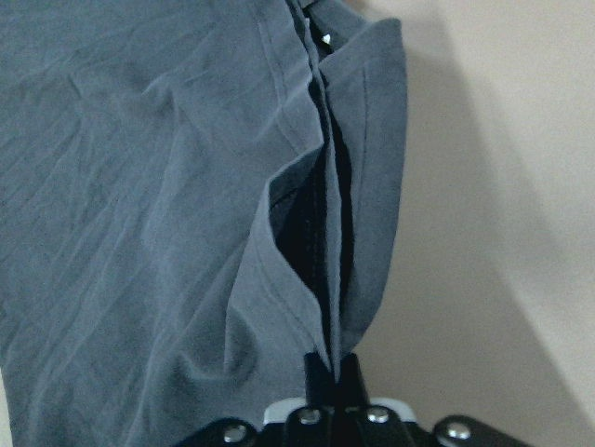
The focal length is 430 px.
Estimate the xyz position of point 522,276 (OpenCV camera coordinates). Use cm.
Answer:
(10.4, 2.5, 19.9)

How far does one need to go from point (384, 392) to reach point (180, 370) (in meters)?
0.110

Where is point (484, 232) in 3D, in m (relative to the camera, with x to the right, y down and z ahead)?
(0.091, 0.005, 0.209)

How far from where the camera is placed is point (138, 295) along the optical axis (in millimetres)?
261

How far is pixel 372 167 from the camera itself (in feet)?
0.592

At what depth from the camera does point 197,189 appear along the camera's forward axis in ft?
0.829

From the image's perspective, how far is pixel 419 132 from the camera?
0.229 m

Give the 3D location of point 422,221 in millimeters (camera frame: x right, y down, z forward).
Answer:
(64, 0, 222)

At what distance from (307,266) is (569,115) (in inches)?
5.52

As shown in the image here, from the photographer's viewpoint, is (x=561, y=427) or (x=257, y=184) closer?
(x=561, y=427)

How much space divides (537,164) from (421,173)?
0.054 m

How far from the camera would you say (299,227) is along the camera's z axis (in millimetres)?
194

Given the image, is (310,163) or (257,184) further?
(257,184)

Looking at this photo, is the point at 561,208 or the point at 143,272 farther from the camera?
the point at 143,272

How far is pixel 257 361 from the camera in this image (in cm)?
21.4

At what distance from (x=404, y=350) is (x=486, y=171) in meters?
0.098

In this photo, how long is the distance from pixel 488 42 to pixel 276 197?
0.455 ft

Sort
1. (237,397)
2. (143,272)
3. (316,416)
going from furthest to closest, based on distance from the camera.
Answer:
(143,272), (237,397), (316,416)

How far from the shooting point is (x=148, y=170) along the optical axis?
27.3 centimetres

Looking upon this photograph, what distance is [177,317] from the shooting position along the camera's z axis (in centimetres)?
24.8

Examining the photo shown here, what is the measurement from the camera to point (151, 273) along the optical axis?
0.257 metres

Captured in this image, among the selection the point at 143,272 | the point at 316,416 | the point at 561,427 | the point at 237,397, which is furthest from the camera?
the point at 143,272

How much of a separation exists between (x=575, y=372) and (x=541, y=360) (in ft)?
0.043
